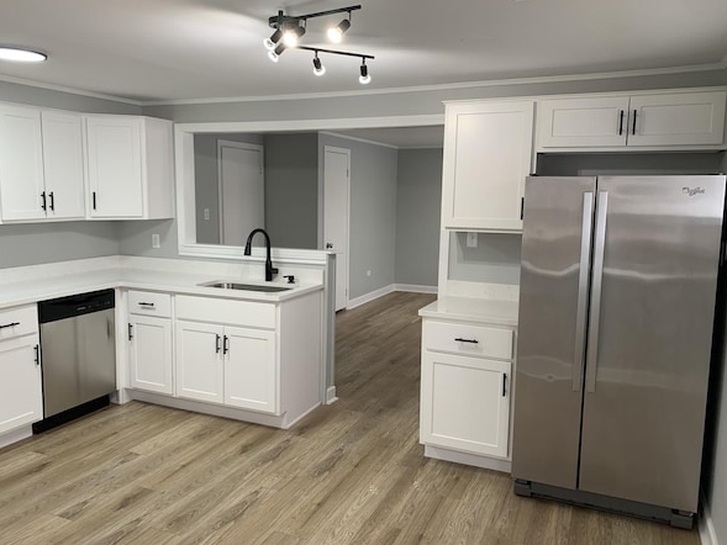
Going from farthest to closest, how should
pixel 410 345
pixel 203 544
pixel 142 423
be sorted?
pixel 410 345
pixel 142 423
pixel 203 544

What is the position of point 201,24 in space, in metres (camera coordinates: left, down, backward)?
(0.70, -1.08, -2.50)

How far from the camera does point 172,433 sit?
3740 mm

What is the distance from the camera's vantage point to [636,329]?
2712 millimetres

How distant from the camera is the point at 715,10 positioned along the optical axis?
2.24 m

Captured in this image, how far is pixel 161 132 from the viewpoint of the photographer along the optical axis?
445 cm

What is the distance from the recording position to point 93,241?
4.64 meters

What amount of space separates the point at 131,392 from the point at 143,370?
0.28 m

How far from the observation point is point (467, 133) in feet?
10.9

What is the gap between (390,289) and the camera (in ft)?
29.5

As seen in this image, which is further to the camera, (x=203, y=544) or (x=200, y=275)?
(x=200, y=275)

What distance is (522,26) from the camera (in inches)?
97.6

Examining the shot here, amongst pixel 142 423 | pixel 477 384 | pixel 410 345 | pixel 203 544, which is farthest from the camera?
pixel 410 345

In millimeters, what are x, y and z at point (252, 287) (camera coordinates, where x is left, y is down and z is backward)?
(831, 115, -4310)

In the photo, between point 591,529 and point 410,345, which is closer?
point 591,529

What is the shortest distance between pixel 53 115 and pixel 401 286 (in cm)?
596

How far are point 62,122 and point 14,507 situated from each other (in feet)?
8.28

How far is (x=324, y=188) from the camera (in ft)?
22.4

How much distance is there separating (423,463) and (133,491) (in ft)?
5.27

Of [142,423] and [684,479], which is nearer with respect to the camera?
[684,479]

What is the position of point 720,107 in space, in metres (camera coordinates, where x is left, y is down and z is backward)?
(-1.77, -0.82, -2.87)

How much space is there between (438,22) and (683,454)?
7.39 ft

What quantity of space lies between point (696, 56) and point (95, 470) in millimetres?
3882
